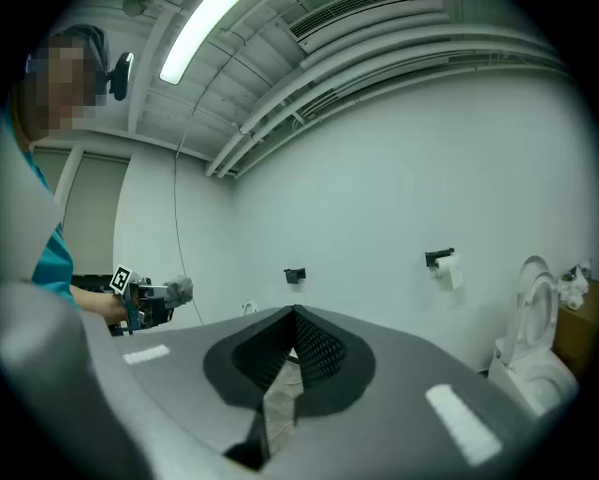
Question: Find which of the point at (x=202, y=262) and the point at (x=352, y=324) lies farther from the camera.
Answer: The point at (x=202, y=262).

Question: Estimate the real-world distance between the point at (x=352, y=324) and the point at (x=343, y=262). No need to be exact.
Answer: 107 cm.

Question: Would you say the point at (x=220, y=127) lies more than 220 cm from where the camera is?
Answer: No.

